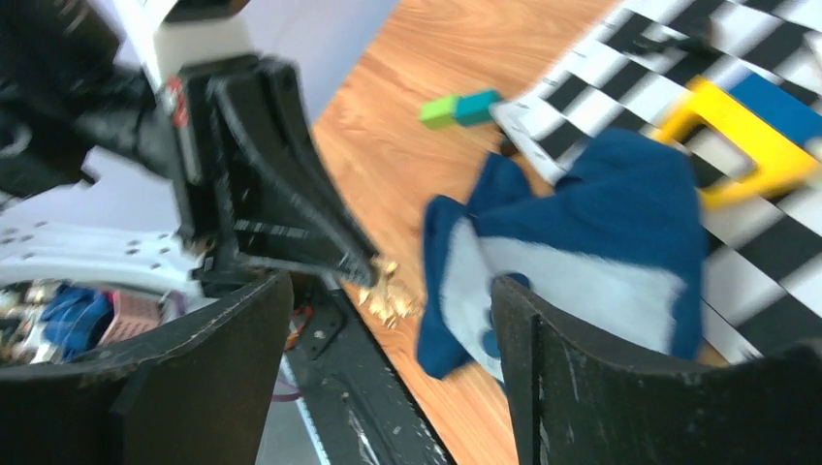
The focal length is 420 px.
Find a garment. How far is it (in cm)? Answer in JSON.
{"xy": [600, 244], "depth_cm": 27.2}
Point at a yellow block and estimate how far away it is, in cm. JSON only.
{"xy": [786, 165], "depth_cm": 25.3}
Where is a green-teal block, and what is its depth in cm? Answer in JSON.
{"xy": [435, 116], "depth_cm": 48.7}
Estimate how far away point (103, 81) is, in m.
0.215
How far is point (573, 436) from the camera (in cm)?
7.4
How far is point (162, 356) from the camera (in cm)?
7.4
